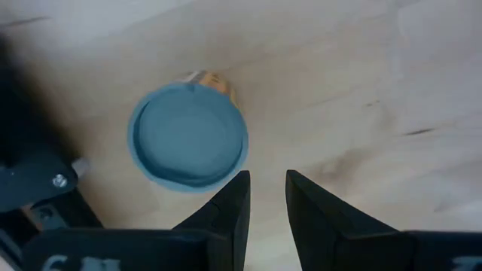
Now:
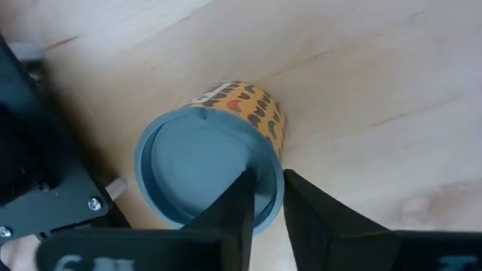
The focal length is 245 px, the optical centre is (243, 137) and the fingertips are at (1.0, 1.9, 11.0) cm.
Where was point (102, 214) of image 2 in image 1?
[67, 190]
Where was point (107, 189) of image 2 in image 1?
[73, 166]
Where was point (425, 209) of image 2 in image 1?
[336, 170]
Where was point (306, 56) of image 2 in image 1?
[255, 57]
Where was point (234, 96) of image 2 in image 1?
[209, 79]
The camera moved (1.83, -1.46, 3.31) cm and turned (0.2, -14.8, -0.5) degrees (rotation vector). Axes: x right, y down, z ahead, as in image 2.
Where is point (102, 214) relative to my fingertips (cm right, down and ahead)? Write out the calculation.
Match in image 1: (67, 190)
Lens distortion: small
Without the rotation = (67, 190) rotated by (-0.2, 14.8, 0.5) degrees = (149, 183)
Shift in x = 149 - 102 = 47 px
Pixels from centre = 149 - 243 = -94 px
Depth = (focal length × move right - pixels from centre × move ahead) / shift = (245 × 1.83 - (-94) × 3.31) / 47 = (448.35 - (-311.14)) / 47 = 759.49 / 47 = 16.2 cm
Right of the camera = (x - centre x) × depth / focal length = (102 - 243) × 16.2 / 245 = -9.3 cm
Down from the camera = (y - centre y) × depth / focal length = (214 - 137) × 16.2 / 245 = 5.1 cm
From the fingertips = (right, down, depth) - fingertips = (-9.3, 5.1, 16.2) - (1.0, 1.9, 11.0) = (-10.3, 3.2, 5.2) cm
Would the fingertips close on that exact spot? no
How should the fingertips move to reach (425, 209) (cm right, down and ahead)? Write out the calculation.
Match in image 1: (336, 170)
Lens distortion: small
Without the rotation = (336, 170) rotated by (-0.2, 14.8, 0.5) degrees = (418, 177)
Shift in y = 177 - 209 = -32 px
Pixels from centre = 177 - 137 = 40 px
Depth = (focal length × move down - pixels from centre × move ahead) / shift = (245 × (-1.46) - 40 × 3.31) / (-32) = (-357.7 - 132.4) / (-32) = -490.1 / (-32) = 15.3 cm
Right of the camera ≈ 11.6 cm
Down from the camera ≈ 4.6 cm
From the fingertips = (right, down, depth) - fingertips = (11.6, 4.6, 15.3) - (1.0, 1.9, 11.0) = (10.6, 2.7, 4.3) cm
Would the fingertips close on that exact spot? no
